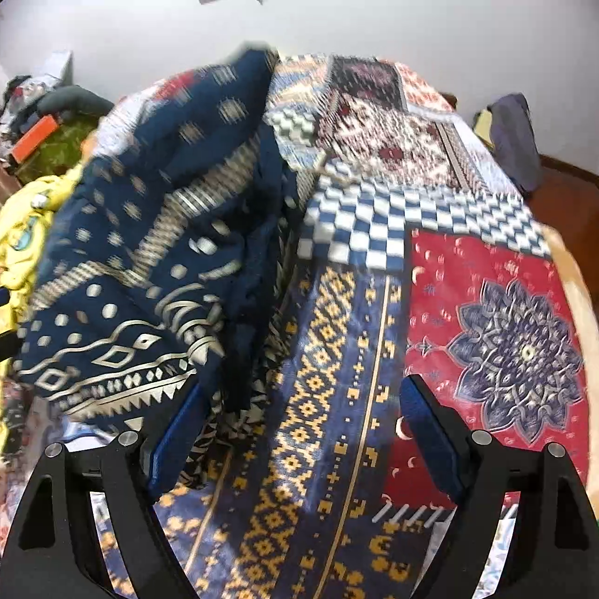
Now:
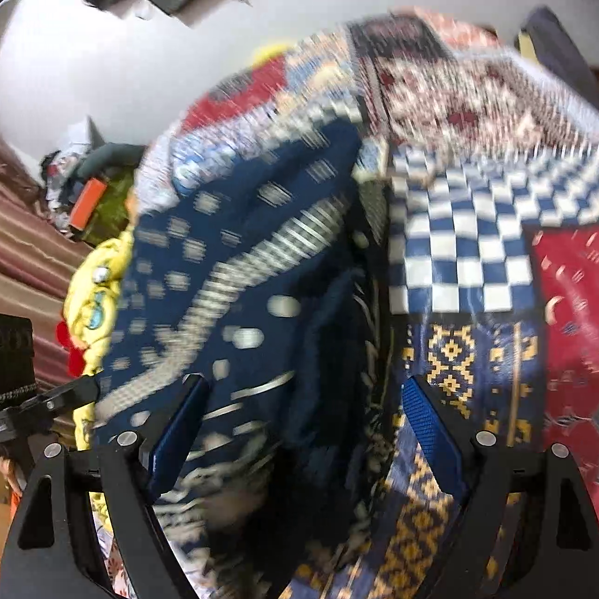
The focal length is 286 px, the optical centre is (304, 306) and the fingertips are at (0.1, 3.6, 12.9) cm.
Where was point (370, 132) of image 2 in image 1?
[315, 144]
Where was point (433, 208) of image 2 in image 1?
[344, 199]
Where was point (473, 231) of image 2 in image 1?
[368, 218]
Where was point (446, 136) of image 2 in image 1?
[372, 162]
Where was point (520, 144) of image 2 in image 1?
[428, 180]
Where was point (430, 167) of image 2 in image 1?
[351, 176]
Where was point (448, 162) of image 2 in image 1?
[365, 177]
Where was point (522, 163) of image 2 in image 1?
[424, 191]
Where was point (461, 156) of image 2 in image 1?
[378, 177]
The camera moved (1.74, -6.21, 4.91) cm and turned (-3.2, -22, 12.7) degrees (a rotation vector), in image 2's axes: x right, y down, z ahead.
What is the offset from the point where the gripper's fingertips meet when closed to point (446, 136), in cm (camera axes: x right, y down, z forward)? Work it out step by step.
Match in image 1: (372, 162)
Lens distortion: too large to triangulate
Estimated depth: about 21.4 cm
Right of the camera: about 13.7 cm
Down from the camera: about -16.4 cm
Offset = (right, down, depth) - fingertips = (13.7, -16.4, 21.4) - (0.1, 3.6, 12.9) = (13.6, -20.0, 8.5) cm
If I closed now, would that point be between the fingertips? no
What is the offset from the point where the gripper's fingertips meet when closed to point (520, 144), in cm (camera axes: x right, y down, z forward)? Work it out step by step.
Match in image 1: (428, 180)
Lens distortion: too large to triangulate
Estimated depth: about 16.9 cm
Right of the camera: about 19.2 cm
Down from the camera: about -14.4 cm
Offset = (right, down, depth) - fingertips = (19.2, -14.4, 16.9) - (0.1, 3.6, 12.9) = (19.1, -18.0, 4.0) cm
If I closed now, would that point be between the fingertips? no
